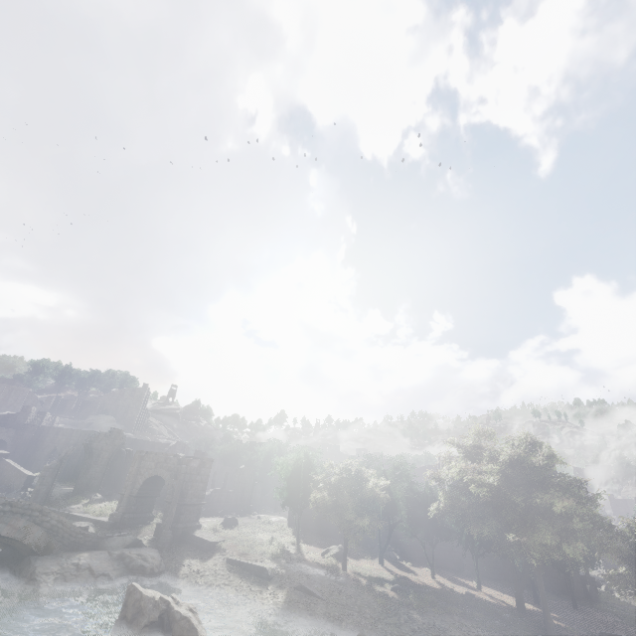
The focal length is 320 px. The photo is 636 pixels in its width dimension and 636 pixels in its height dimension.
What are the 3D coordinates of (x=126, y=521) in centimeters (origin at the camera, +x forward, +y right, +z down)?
(2831, -1703, 1809)

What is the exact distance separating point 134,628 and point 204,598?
6406 mm

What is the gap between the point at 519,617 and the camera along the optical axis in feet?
72.3

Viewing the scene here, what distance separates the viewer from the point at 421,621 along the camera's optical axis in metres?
19.9

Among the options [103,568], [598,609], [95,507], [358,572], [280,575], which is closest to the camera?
[103,568]

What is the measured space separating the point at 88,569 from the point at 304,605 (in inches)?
527

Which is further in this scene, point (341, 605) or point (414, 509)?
point (414, 509)

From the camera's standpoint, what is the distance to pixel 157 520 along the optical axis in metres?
30.9

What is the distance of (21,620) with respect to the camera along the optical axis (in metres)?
16.1

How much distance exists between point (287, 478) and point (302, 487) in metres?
1.96

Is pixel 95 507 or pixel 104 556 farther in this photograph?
pixel 95 507

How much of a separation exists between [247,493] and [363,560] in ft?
94.8

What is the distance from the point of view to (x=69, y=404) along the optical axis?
78.6 m

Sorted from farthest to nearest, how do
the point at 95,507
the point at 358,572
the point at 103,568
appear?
the point at 95,507, the point at 358,572, the point at 103,568

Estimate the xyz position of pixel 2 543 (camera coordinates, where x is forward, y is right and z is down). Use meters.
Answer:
(18.97, -18.82, 13.43)

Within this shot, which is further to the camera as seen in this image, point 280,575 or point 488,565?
point 488,565

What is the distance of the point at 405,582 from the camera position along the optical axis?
2556cm

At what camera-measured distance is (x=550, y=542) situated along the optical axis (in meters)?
18.8

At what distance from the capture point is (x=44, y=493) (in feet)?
107

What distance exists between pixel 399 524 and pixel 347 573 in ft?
28.0

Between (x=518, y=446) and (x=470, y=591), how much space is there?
12.5 metres

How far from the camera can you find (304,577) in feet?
76.8

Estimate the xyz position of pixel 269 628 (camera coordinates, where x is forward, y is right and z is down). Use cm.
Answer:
(1797, -272, 1755)
